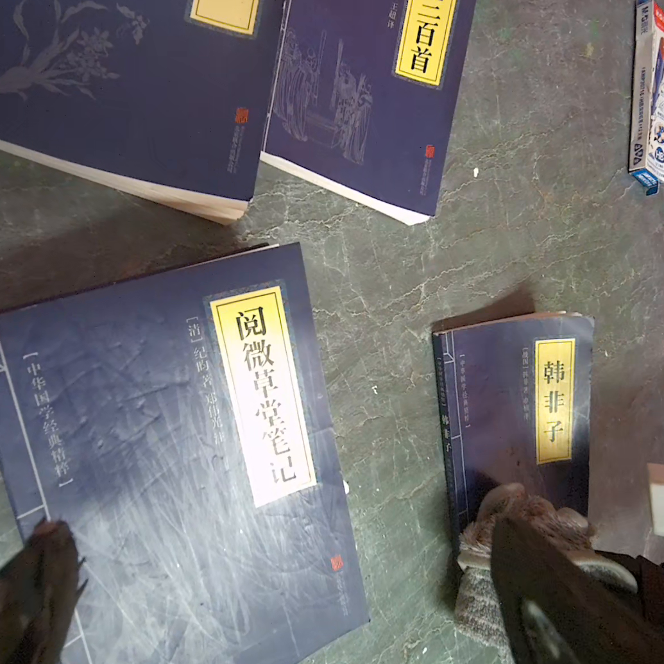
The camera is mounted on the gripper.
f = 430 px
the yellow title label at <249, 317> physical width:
3.0 centimeters
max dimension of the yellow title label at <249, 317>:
8.8 centimeters
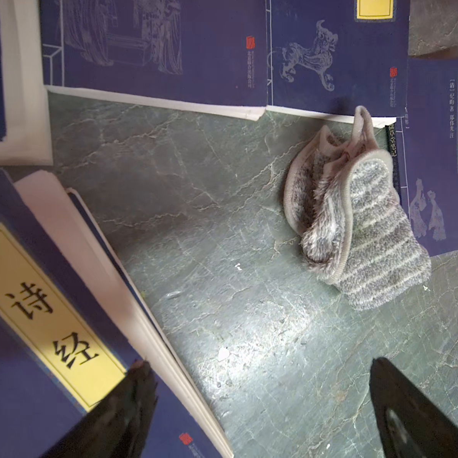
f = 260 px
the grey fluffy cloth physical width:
7.3 centimeters
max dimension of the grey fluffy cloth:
13.3 centimeters
